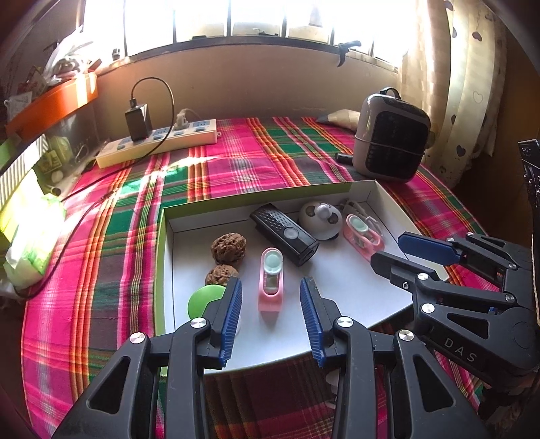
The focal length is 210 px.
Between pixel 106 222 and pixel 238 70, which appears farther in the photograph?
pixel 238 70

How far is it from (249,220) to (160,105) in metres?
0.456

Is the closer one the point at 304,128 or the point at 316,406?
the point at 316,406

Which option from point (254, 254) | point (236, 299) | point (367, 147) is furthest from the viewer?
point (367, 147)

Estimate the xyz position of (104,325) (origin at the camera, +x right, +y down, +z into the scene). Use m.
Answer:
(-0.149, 0.086, 0.128)

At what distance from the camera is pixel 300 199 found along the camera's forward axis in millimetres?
215

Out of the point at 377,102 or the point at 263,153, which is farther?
the point at 263,153

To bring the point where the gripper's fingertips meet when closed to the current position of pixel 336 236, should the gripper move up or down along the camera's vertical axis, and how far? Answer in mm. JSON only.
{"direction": "up", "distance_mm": 28}

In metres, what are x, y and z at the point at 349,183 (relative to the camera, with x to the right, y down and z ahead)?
(0.089, -0.052, 0.219)

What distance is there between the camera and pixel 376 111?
0.715ft

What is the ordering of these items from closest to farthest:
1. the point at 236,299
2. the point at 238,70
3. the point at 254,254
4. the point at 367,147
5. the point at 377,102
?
the point at 236,299, the point at 254,254, the point at 377,102, the point at 367,147, the point at 238,70

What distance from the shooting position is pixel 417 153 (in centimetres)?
24.1

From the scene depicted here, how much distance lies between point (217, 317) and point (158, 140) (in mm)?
353

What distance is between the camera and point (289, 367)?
12.7 centimetres

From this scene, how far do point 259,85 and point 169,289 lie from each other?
0.520 metres

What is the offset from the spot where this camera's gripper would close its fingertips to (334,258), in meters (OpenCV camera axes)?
(0.062, -0.007, 0.061)

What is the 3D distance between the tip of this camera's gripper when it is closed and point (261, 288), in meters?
0.017

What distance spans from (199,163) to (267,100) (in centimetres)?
32.6

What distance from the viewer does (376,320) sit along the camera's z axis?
149 millimetres

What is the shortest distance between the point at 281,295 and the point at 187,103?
1.717 ft

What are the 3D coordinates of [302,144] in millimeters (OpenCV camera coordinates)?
(60, -157, 358)

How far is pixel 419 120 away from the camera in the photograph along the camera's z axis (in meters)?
0.208

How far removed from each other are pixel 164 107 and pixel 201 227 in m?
0.436

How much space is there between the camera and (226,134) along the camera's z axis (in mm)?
380

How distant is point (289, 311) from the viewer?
15.5 centimetres

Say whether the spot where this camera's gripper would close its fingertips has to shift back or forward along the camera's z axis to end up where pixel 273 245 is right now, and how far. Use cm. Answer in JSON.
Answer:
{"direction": "forward", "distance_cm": 6.7}

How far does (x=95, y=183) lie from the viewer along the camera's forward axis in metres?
0.267
